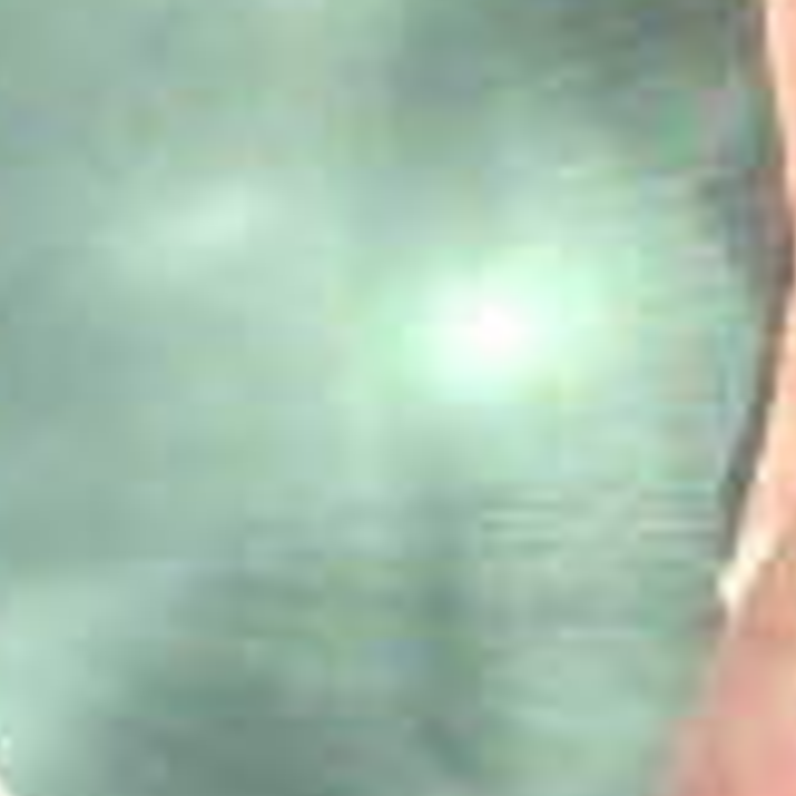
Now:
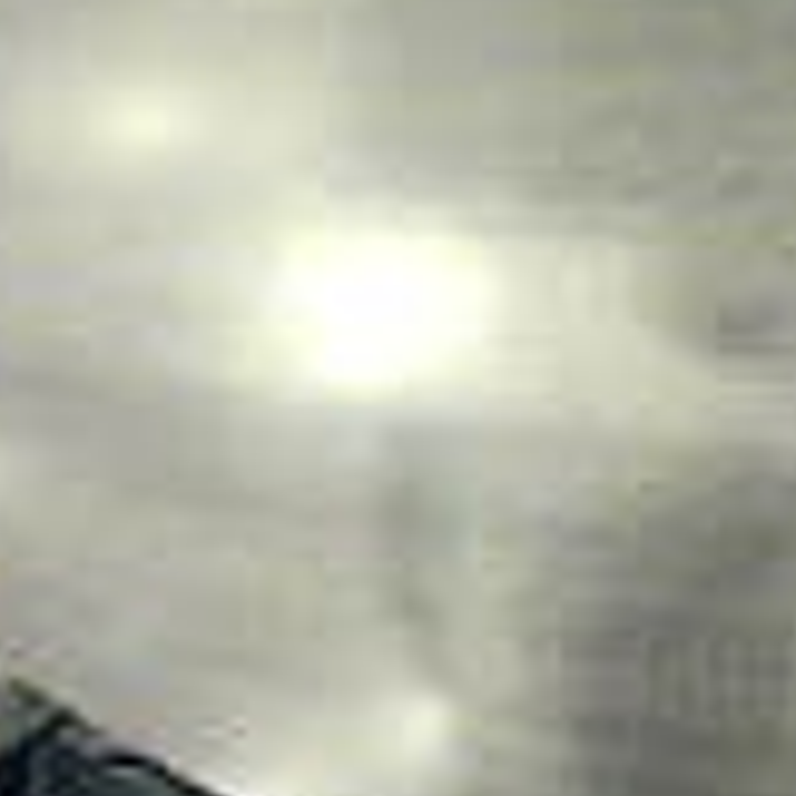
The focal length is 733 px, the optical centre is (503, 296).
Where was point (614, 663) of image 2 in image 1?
out of view
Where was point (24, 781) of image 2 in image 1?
out of view
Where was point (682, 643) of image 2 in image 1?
out of view
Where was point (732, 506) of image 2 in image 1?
out of view
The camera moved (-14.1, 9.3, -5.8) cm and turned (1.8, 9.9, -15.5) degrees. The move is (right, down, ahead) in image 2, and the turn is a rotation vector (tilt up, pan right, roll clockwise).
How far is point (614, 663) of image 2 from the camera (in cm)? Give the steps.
Same point in image 1: out of view, so can't triangulate
Estimated depth ≈ 23.5 cm
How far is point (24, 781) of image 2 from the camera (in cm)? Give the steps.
Same point in image 1: out of view, so can't triangulate
Estimated depth ≈ 92.4 cm
